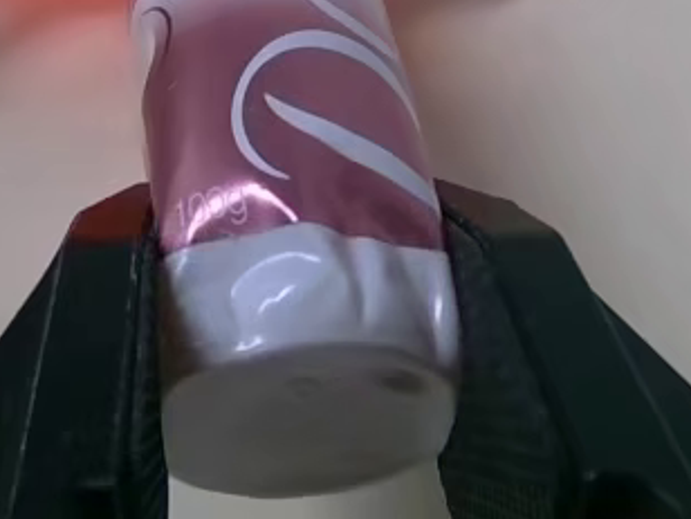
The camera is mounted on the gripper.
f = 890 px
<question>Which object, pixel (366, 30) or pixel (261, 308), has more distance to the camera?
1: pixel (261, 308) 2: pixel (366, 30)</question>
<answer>2: pixel (366, 30)</answer>
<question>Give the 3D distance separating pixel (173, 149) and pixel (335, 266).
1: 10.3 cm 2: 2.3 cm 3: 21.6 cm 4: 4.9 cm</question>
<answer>2: 2.3 cm</answer>
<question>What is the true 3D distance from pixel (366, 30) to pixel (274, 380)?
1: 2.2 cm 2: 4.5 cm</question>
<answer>2: 4.5 cm</answer>
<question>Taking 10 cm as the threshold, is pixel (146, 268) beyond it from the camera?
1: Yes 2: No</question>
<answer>2: No</answer>
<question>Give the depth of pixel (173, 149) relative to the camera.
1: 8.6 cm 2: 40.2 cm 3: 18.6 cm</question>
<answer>1: 8.6 cm</answer>
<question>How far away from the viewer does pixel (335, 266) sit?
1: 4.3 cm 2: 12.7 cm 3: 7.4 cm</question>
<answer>3: 7.4 cm</answer>
